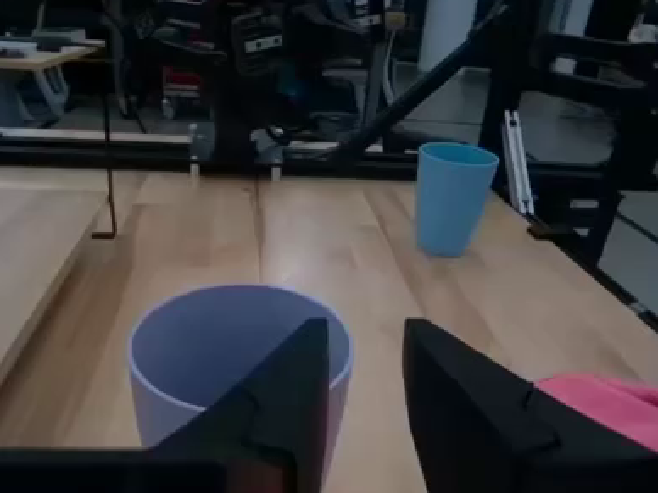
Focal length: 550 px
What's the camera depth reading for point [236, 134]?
Around 28.4 inches.
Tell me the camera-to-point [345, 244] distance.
Around 21.5 inches.
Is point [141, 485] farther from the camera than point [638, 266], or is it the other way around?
Point [638, 266].
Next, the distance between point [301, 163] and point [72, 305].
Around 16.8 inches.
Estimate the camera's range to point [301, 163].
Around 30.3 inches.
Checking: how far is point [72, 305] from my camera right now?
Around 15.9 inches.
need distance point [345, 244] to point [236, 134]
Around 10.4 inches.
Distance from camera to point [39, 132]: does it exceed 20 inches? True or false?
True.
